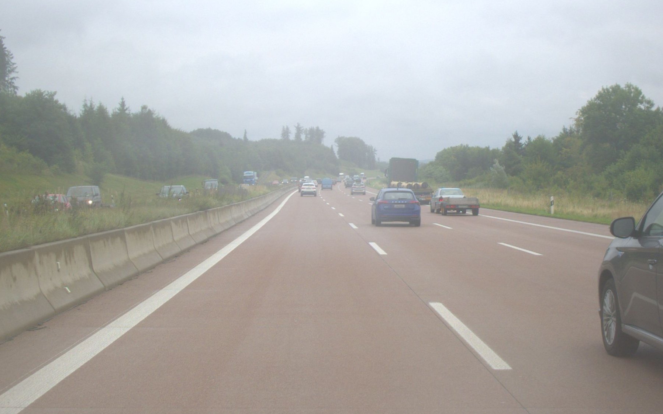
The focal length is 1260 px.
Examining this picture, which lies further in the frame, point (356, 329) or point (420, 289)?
point (420, 289)

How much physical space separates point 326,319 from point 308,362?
11.9 feet

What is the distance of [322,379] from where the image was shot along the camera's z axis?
1009 centimetres

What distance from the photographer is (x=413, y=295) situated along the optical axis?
59.1ft

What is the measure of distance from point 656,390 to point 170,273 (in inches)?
533

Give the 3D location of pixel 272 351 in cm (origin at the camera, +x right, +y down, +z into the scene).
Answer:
(-55, 135, 1190)

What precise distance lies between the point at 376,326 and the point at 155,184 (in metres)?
27.6

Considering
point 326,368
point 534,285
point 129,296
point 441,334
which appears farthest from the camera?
point 534,285

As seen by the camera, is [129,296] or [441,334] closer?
[441,334]

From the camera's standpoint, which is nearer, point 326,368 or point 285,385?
point 285,385

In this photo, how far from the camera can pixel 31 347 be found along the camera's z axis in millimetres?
11916

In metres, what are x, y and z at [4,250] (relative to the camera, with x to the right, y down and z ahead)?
(-3.46, 0.46, 13.36)

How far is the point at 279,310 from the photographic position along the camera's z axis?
15.7m

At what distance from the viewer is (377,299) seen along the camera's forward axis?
17216 mm

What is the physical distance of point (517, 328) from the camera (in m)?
13.7

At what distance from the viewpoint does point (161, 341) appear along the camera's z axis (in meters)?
12.4

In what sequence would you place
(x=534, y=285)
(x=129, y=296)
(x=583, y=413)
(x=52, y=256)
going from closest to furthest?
(x=583, y=413) → (x=52, y=256) → (x=129, y=296) → (x=534, y=285)

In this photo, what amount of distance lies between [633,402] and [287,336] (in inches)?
184

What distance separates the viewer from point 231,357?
11290 mm

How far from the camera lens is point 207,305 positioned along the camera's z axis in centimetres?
1631

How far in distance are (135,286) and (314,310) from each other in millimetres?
4537

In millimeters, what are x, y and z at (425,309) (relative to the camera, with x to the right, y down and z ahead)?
(1183, 1286, 15944)

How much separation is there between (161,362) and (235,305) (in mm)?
5302
